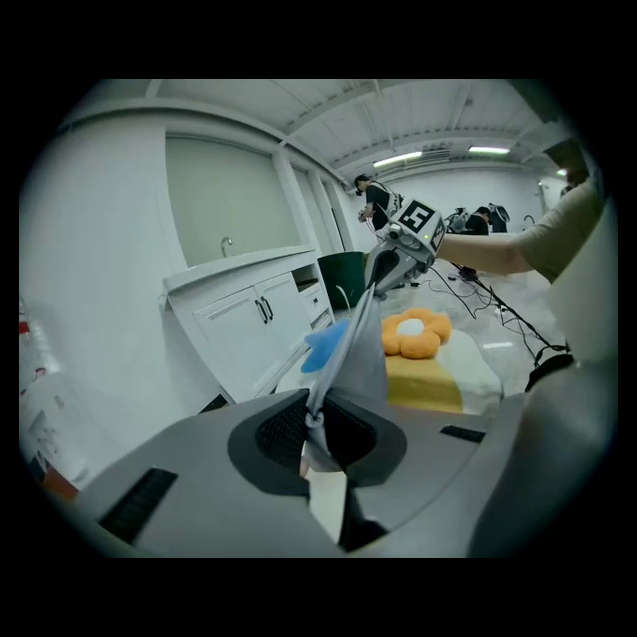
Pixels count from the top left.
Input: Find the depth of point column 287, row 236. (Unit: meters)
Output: 1.7
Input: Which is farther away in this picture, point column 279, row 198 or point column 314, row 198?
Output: point column 314, row 198
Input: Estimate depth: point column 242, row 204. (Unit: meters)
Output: 1.1
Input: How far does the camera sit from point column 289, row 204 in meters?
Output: 1.6
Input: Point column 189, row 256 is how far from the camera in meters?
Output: 0.8
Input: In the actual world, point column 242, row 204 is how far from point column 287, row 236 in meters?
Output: 0.7
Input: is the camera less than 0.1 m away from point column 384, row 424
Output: Yes.
